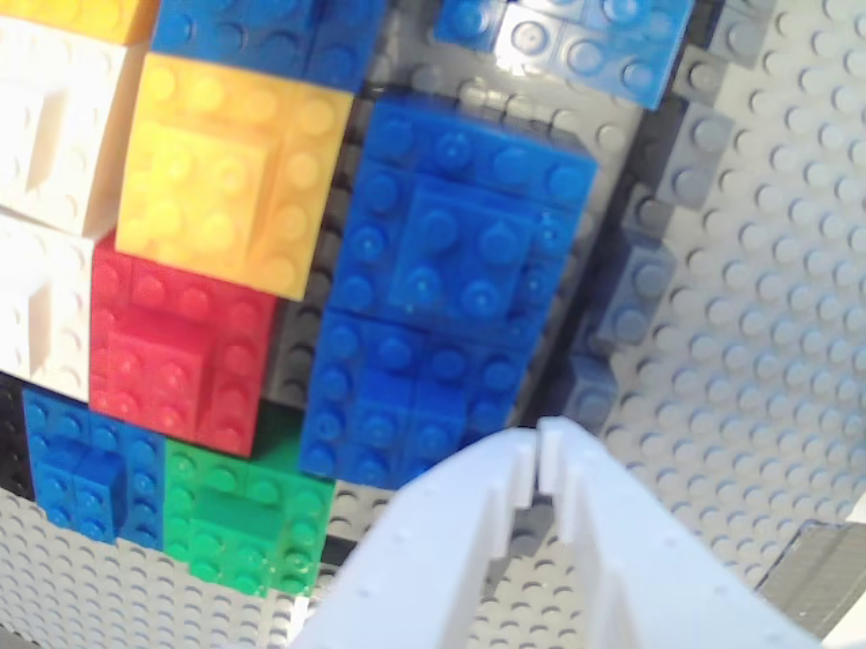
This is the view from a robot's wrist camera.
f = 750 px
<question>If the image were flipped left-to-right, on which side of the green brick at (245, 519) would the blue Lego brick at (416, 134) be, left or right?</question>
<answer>left</answer>
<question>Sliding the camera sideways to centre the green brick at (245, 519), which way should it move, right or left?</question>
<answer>left</answer>
